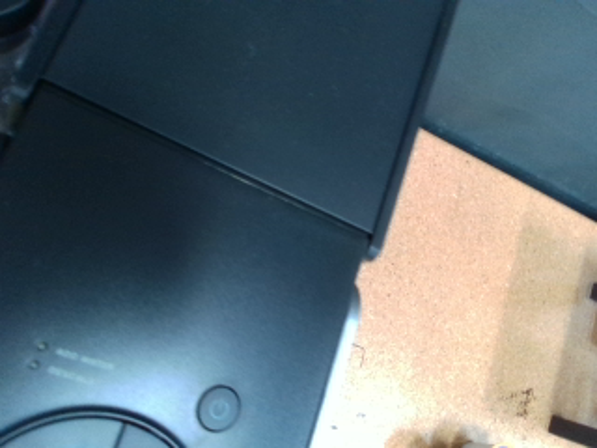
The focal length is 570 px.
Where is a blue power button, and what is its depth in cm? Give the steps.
Location: (219, 411)
Edge pixels: (198, 408), (239, 408)
Size in pixels = 239 - 198 = 41 px
Real size ≈ 1.2 cm
Depth = focal length × real size / size in pixels = 570 × 1.2 / 41 = 16.7 cm
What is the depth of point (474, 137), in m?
0.610
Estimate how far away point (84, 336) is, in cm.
14.8
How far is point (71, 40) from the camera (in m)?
0.155
